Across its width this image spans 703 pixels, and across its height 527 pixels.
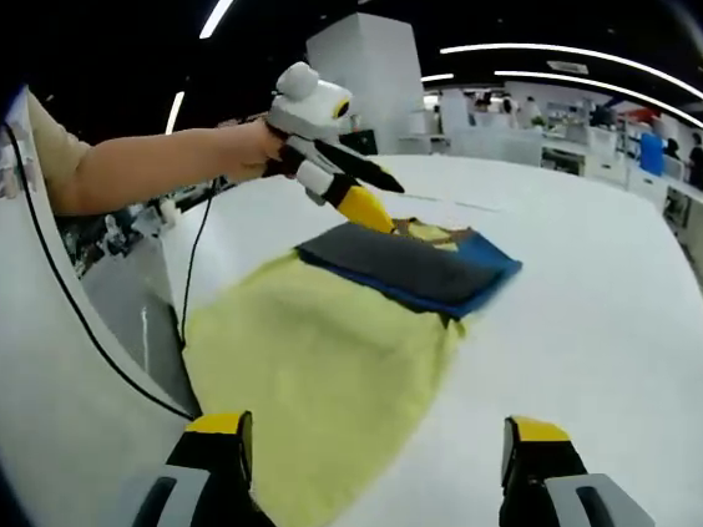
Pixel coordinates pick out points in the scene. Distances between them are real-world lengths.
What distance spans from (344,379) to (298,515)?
0.125 metres

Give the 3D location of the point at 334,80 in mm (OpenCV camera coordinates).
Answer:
(-264, -2442, 2891)

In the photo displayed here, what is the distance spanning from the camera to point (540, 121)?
141.82 inches

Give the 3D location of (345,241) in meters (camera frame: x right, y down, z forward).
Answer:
(-0.009, -0.038, 0.445)

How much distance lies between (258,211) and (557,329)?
864mm

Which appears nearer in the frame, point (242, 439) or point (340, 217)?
point (242, 439)

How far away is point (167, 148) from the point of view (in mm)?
214

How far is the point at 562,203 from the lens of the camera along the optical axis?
0.451m

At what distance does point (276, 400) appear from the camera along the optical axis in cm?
20.9

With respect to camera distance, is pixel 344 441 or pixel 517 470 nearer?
pixel 517 470

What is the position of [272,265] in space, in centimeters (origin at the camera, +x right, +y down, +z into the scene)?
(-13.4, 0.3, 43.5)

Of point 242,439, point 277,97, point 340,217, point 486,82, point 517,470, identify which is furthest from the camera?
point 486,82

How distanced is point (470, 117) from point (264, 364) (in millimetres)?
2732

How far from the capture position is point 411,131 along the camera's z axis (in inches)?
102.87

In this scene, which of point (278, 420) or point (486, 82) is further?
point (486, 82)

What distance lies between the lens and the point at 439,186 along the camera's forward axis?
0.670 m

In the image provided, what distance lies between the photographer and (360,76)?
8.574 ft

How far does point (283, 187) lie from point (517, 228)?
0.970 meters

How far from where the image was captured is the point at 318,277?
1.229 feet

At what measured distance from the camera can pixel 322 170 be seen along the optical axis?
22.2 centimetres

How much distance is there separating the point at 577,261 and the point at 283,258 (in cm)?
46.5

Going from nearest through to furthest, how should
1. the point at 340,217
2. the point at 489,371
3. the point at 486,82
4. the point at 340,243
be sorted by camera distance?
1. the point at 489,371
2. the point at 340,243
3. the point at 340,217
4. the point at 486,82

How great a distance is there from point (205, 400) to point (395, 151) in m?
3.214
